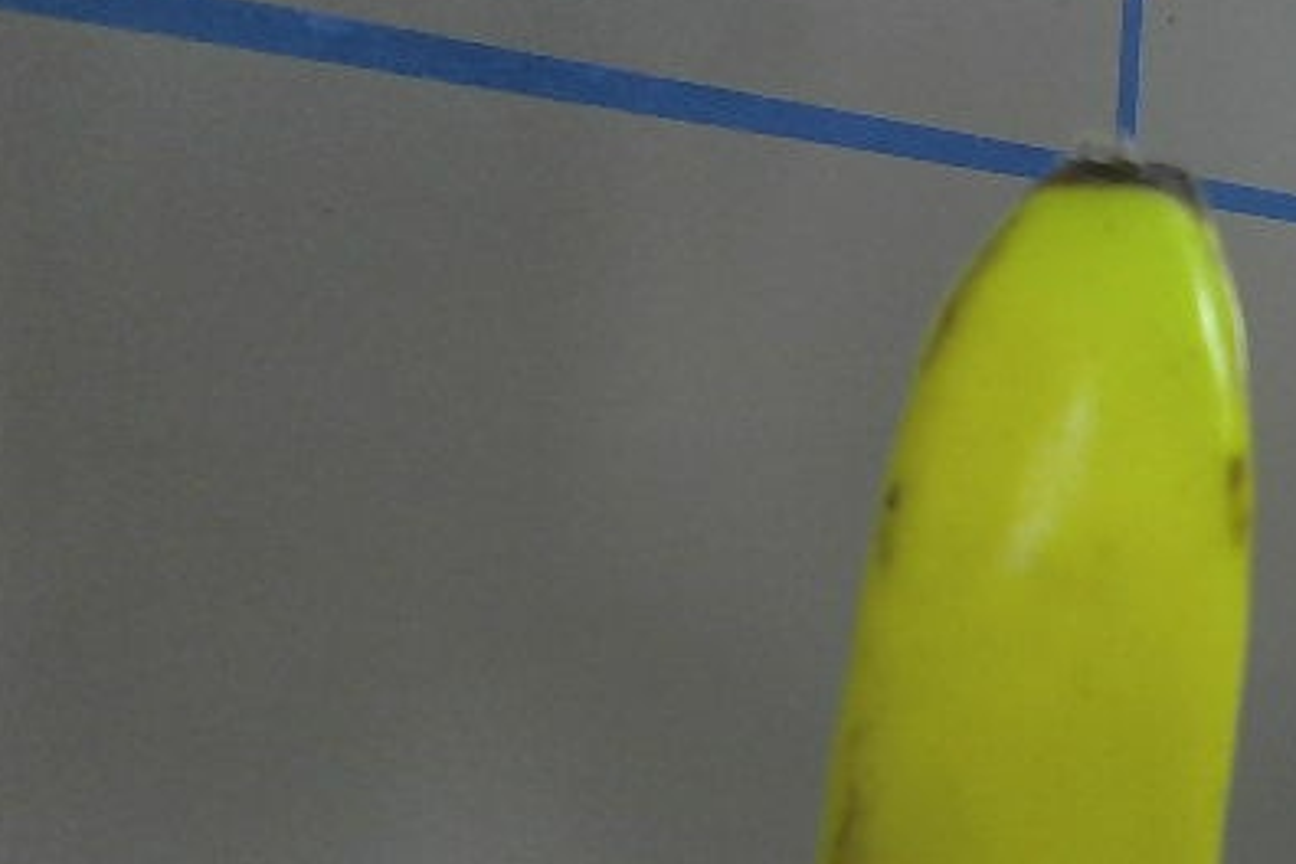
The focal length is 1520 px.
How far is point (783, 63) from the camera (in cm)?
40.5
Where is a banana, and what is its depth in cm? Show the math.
Position in the image: (1039, 721)
Opposite edges: (869, 567), (1246, 607)
Size in the image = sqrt((1246 - 869)^2 + (607 - 567)^2) = 379 px
True size ≈ 3.3 cm
Distance = focal length * true size / size in the image = 1520 * 3.3 / 379 = 13.2 cm
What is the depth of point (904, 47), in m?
0.436
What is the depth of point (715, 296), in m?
0.389
